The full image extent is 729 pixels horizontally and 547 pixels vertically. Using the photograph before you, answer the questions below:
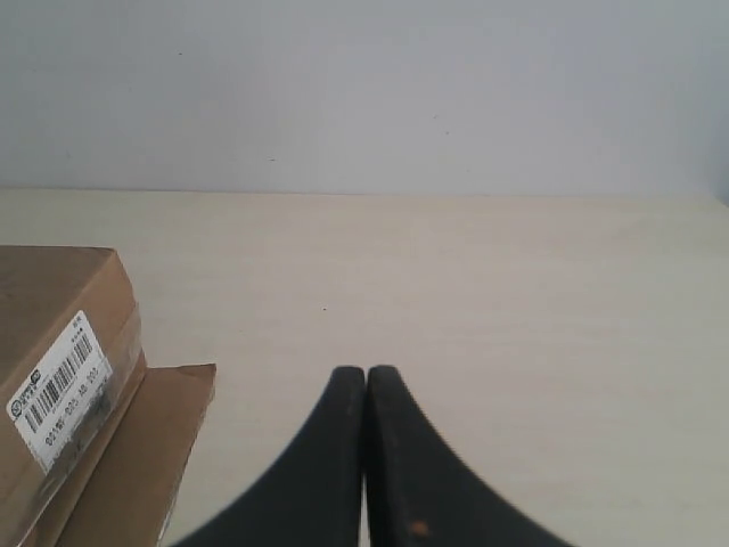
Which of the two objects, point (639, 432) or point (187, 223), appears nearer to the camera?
point (639, 432)

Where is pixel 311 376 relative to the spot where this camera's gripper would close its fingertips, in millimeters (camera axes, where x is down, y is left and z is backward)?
(63, 39, -309)

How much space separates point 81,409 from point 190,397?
96 millimetres

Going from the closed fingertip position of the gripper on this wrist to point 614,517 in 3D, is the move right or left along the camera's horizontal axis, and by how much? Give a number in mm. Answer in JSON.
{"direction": "right", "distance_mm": 148}

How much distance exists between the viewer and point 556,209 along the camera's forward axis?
0.71 m

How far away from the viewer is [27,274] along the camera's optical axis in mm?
339

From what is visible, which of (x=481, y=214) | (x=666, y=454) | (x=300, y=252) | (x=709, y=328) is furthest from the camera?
(x=481, y=214)

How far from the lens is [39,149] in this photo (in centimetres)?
70.2

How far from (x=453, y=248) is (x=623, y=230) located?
21.0cm

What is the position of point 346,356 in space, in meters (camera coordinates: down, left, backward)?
(0.084, 0.013, -0.451)

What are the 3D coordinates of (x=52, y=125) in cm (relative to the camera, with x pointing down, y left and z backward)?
(-15.2, 37.4, -68.4)

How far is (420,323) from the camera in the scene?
0.49 m

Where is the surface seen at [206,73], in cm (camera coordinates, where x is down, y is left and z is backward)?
(-20.3, 17.8, -64.4)

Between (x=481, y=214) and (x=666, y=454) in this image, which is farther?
(x=481, y=214)

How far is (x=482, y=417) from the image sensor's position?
398mm

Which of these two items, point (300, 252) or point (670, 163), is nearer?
point (300, 252)

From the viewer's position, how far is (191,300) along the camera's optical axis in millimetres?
513

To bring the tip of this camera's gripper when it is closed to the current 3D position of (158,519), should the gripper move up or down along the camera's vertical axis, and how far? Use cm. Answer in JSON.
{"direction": "down", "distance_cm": 11.9}

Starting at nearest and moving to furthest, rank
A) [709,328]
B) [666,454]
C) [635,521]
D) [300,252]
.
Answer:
[635,521]
[666,454]
[709,328]
[300,252]

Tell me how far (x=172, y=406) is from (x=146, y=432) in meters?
0.03

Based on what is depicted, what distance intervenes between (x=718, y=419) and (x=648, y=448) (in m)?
0.07

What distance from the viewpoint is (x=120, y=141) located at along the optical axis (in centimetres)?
69.4

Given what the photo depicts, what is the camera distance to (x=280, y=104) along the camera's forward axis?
66.2 centimetres

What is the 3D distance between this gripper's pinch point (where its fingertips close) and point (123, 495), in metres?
0.28

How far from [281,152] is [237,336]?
0.30 meters

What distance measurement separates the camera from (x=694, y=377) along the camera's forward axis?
17.28 inches

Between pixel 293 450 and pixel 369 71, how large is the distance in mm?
604
